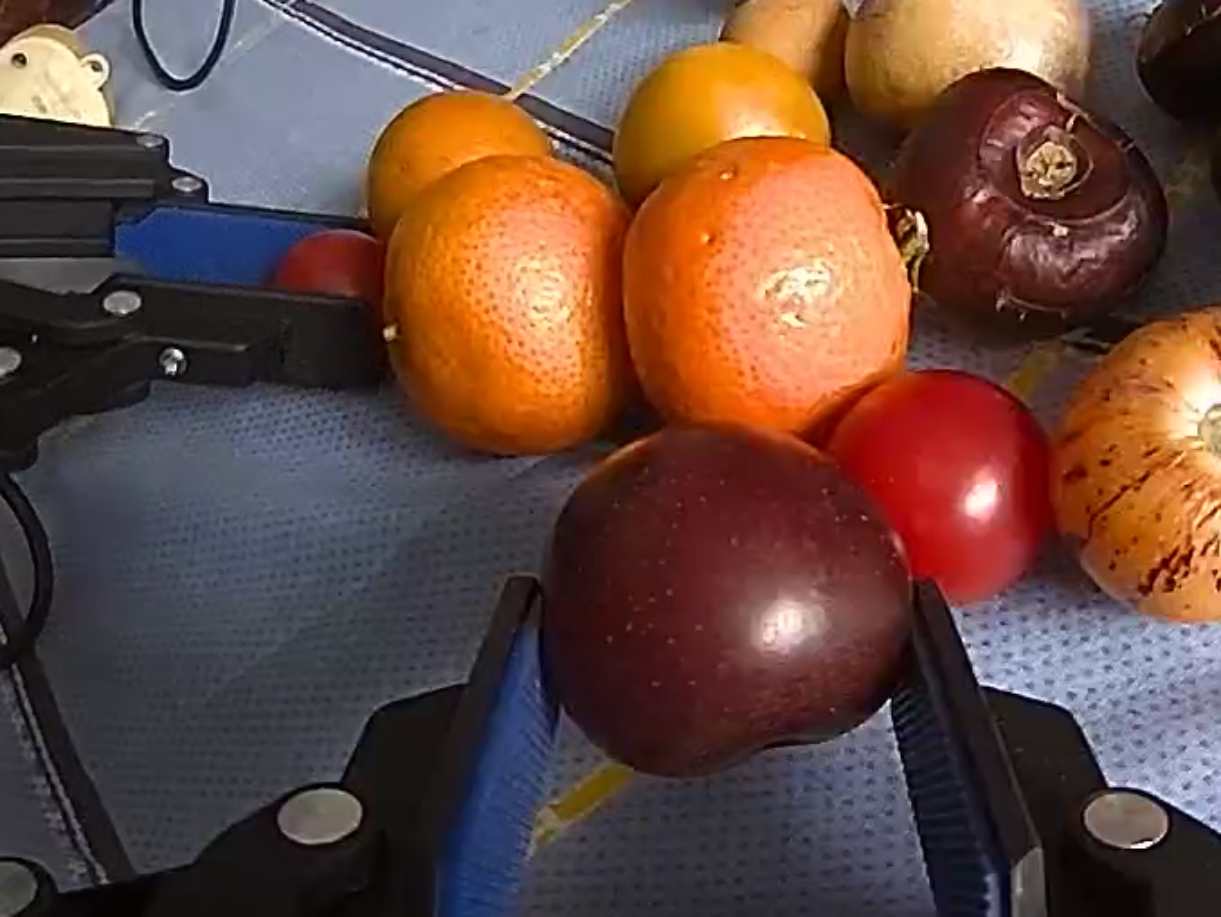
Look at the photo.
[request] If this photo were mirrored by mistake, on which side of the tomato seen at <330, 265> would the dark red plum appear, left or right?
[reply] left
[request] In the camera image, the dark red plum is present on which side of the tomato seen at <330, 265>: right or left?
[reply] right
